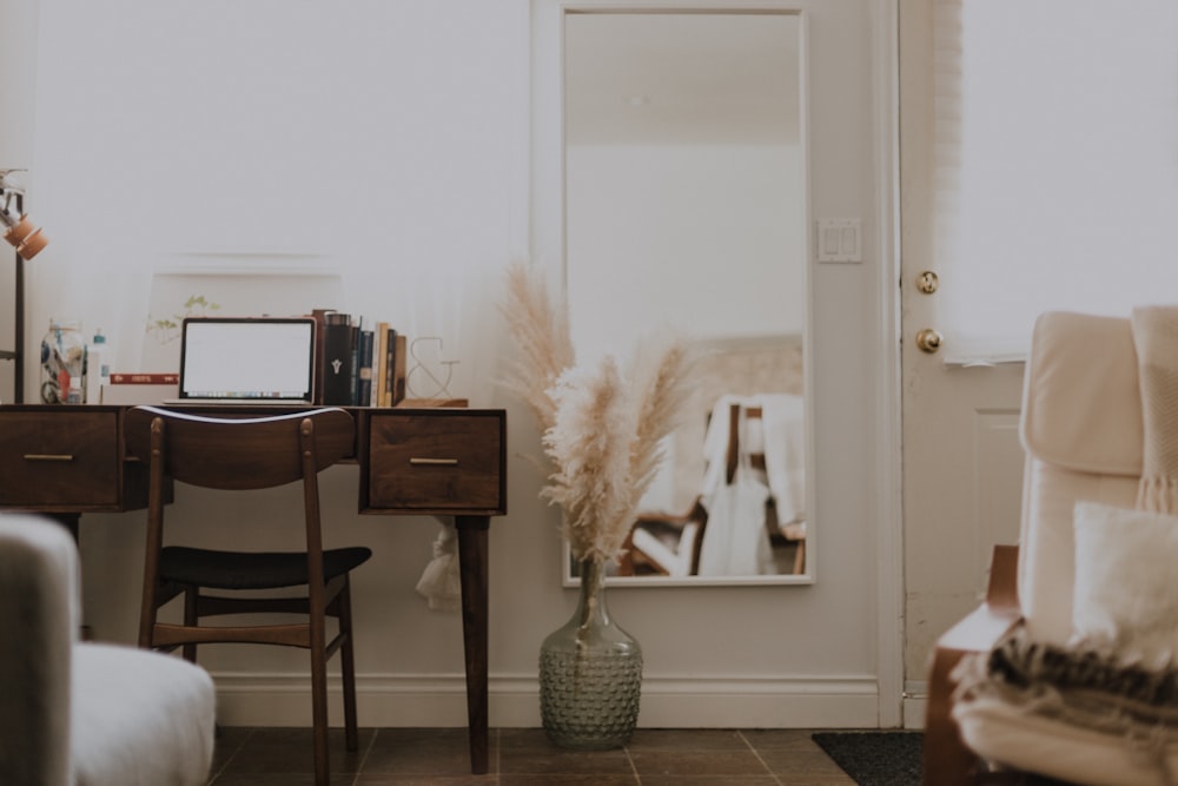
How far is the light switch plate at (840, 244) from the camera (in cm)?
269.5
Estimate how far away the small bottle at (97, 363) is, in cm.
250.4
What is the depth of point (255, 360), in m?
2.494
